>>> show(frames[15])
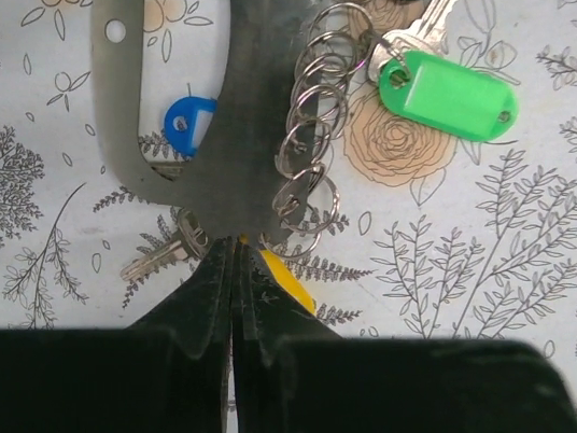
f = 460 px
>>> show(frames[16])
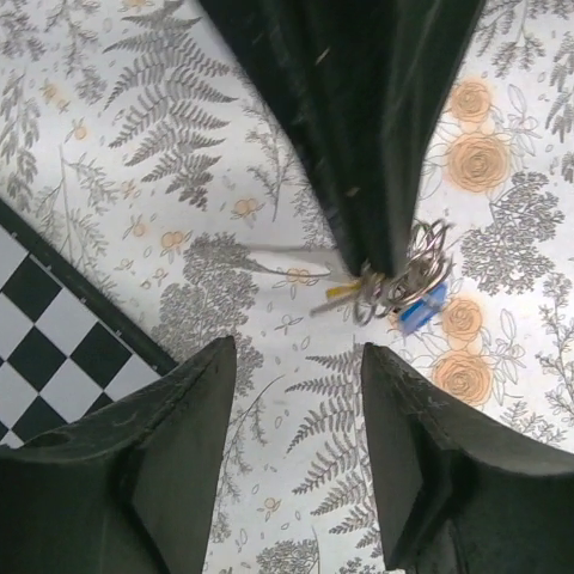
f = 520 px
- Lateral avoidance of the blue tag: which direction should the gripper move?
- Left.
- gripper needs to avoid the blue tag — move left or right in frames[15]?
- Right.
